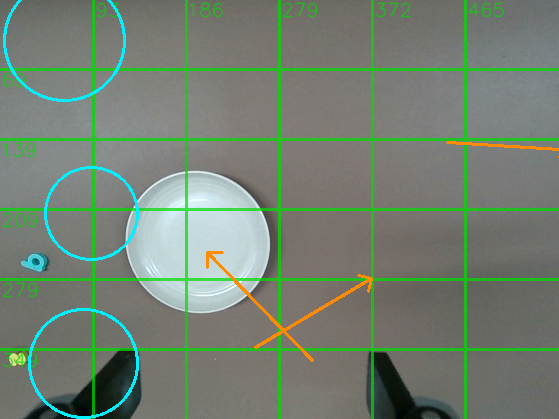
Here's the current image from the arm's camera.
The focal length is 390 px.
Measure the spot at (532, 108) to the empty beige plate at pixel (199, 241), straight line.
Approx. 487 mm
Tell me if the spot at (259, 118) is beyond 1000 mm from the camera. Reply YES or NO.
NO
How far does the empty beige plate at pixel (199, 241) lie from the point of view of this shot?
Approx. 547 mm
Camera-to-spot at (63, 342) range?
Approx. 577 mm
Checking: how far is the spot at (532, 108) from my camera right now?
Approx. 514 mm
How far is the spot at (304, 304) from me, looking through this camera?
Approx. 558 mm
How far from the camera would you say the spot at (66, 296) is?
Approx. 567 mm
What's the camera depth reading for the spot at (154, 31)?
Approx. 516 mm
